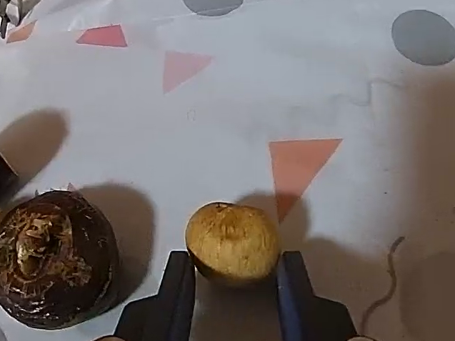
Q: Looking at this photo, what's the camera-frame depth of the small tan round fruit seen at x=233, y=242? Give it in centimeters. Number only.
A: 11.5
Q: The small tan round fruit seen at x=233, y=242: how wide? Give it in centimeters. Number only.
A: 2.6
